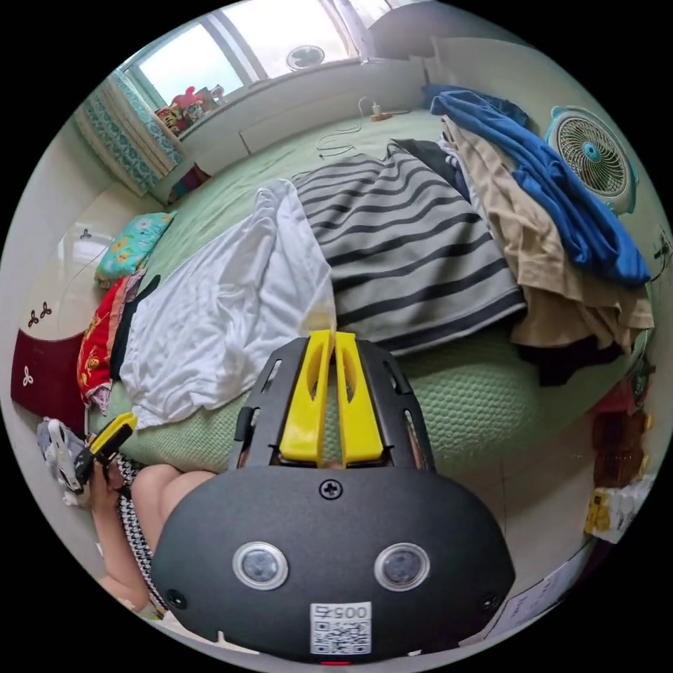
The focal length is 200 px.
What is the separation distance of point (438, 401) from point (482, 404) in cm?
4.2

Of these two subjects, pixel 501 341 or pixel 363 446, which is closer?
pixel 363 446

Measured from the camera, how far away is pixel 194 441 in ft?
0.73

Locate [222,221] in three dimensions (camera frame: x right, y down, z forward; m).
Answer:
(-0.320, -0.325, 0.424)

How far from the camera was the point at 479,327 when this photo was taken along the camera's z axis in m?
0.13

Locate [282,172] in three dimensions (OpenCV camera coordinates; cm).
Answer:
(-18.2, -53.3, 47.7)

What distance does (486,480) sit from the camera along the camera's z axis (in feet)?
0.44

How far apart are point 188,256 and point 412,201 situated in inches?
21.37

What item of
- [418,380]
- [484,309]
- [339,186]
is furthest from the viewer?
[339,186]

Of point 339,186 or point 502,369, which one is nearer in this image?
point 502,369

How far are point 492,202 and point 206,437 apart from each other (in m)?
0.42

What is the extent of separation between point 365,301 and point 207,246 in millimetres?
450

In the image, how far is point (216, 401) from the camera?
22.1 cm

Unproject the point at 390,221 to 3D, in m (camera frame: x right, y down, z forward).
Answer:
(0.057, -0.132, 0.193)

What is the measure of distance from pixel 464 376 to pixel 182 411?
37.1 cm

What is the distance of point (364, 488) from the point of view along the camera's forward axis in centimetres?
4.5

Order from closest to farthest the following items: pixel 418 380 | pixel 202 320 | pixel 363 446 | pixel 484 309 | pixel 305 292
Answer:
pixel 363 446, pixel 484 309, pixel 418 380, pixel 305 292, pixel 202 320

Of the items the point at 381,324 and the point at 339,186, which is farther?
the point at 339,186

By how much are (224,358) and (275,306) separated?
9.5cm

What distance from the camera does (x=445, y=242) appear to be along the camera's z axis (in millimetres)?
152

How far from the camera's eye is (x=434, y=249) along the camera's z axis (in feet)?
0.51

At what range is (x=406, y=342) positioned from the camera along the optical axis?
0.15 meters

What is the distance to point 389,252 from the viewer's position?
17.9 centimetres
